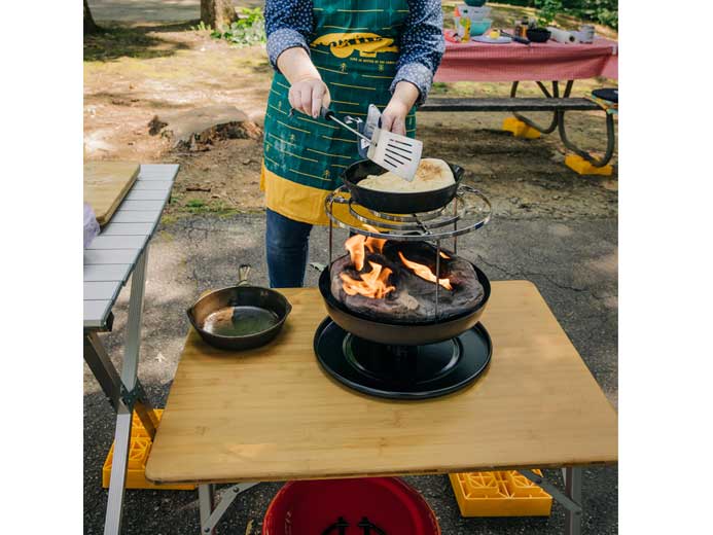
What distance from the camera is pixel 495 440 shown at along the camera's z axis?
1563mm

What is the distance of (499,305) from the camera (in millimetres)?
2183

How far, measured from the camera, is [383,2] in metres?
2.15

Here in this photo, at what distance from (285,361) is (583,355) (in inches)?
80.3

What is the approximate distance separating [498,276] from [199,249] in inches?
81.4

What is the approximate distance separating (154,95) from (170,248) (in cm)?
385

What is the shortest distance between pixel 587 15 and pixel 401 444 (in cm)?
1377

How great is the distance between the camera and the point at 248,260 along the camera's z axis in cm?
406

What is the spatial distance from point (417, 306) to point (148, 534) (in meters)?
1.43

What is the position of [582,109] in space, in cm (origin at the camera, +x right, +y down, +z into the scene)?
(221, -154, 589)

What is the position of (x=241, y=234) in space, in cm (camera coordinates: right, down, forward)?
(-85, -25, 442)

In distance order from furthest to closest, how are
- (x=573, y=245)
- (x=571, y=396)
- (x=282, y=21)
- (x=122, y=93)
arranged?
(x=122, y=93)
(x=573, y=245)
(x=282, y=21)
(x=571, y=396)

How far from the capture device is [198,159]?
18.4 ft

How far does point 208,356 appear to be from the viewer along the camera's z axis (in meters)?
1.87

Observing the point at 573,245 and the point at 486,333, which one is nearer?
the point at 486,333

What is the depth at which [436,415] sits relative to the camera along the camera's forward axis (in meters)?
1.65

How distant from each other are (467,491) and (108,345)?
2.03m

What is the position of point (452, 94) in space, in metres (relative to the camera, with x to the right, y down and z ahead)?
(1.27, -2.30, 7.97)

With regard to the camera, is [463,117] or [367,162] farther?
[463,117]

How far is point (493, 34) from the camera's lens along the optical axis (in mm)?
5829

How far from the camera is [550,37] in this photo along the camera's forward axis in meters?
6.02

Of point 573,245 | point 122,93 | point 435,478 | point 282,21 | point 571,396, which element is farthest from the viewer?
point 122,93

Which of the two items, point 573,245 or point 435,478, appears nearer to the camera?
point 435,478
